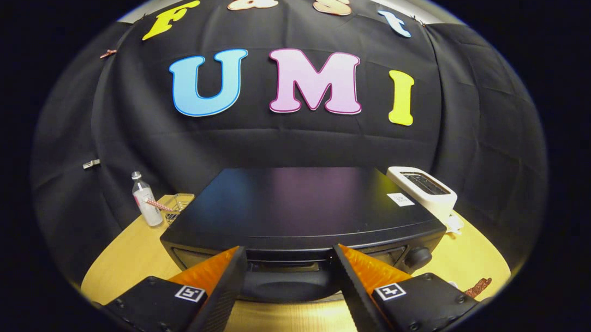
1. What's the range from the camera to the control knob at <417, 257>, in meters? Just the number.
0.145
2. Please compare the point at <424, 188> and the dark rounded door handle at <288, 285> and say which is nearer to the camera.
dark rounded door handle
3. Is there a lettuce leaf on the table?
No, there is no lettuce leaf on the table.
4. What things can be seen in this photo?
There is a black boxy appliance, a bottle, a small basket, a white rounded object, a wooden table, a black curtain with colorful letters, and the gripper's fingers.
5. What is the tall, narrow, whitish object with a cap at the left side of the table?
It is a bottle.
